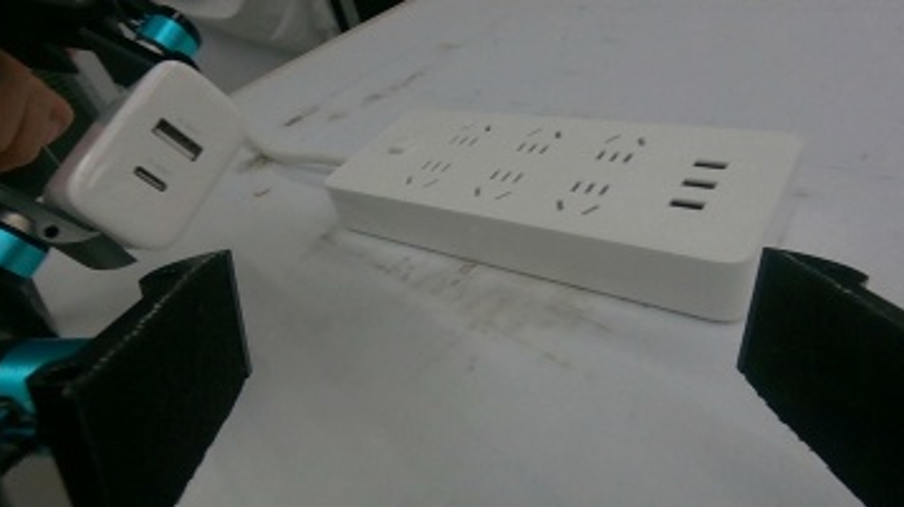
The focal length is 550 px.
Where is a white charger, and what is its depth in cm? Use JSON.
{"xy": [135, 177], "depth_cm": 13.6}
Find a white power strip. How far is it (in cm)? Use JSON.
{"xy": [630, 210], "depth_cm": 21.5}
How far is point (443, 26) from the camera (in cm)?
55.1
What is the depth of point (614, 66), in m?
0.38
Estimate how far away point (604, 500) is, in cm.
16.6
